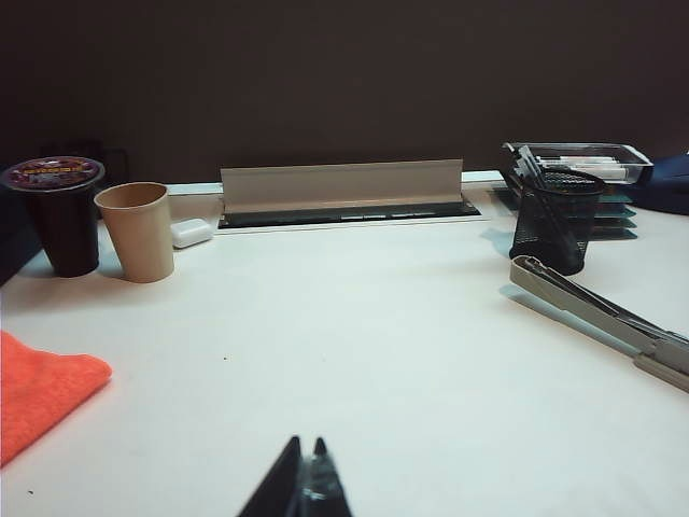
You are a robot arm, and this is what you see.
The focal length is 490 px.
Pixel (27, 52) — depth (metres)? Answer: 0.632
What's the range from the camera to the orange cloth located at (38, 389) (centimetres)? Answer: 36.4
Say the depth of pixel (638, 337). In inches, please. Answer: 16.4
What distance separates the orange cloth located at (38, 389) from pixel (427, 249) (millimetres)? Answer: 423
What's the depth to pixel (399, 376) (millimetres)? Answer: 407
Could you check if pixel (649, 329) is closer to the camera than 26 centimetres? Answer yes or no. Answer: no
